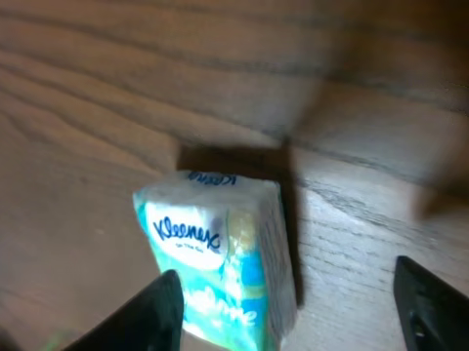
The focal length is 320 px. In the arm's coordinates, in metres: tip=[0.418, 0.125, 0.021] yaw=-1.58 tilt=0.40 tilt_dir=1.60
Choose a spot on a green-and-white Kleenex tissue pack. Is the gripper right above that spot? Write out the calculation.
Green-and-white Kleenex tissue pack: pixel (210, 214)
Going straight down, the gripper lands at: (312, 229)
Offset right in the picture ≈ -0.027 m
Offset up in the picture ≈ 0.016 m
Picture right, in the arm's axes = (cos(yaw), sin(yaw)) = (cos(-1.58), sin(-1.58)) = (-0.009, -1.000)
Picture up, in the arm's axes = (-sin(yaw), cos(yaw)) = (1.000, -0.009)
Move = offset right * picture right + offset up * picture up = -0.027 * (-0.009, -1.000) + 0.016 * (1.000, -0.009) = (0.016, 0.027) m
Target = tip + move = (0.418, 0.125) + (0.016, 0.027) = (0.434, 0.152) m
Length of the move = sqrt(0.016^2 + 0.027^2) = 0.031 m
Lined up (within 0.02 m)? 0.031 >= 0.02, so no
